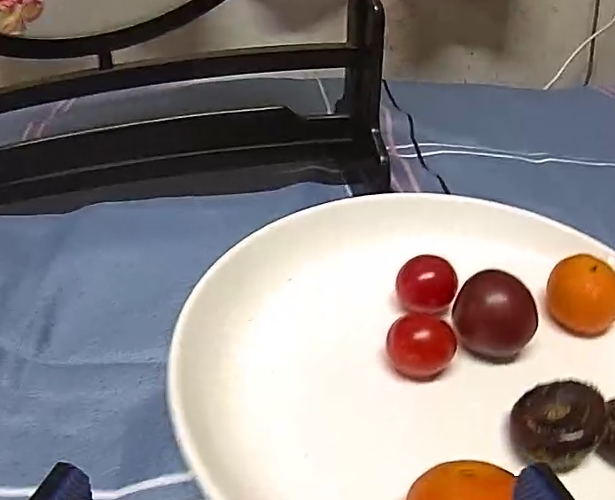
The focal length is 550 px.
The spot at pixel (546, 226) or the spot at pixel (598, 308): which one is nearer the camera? the spot at pixel (598, 308)
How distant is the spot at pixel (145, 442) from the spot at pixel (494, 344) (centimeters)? 16.2 cm
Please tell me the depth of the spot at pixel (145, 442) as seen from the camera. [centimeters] 21.7 cm
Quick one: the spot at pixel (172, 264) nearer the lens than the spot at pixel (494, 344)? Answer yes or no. no
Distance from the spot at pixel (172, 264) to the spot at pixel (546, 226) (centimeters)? 22.6 cm
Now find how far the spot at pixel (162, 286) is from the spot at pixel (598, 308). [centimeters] 24.1 cm
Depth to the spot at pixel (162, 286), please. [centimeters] 30.9 cm
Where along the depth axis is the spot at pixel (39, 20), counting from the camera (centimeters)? 29.1 cm
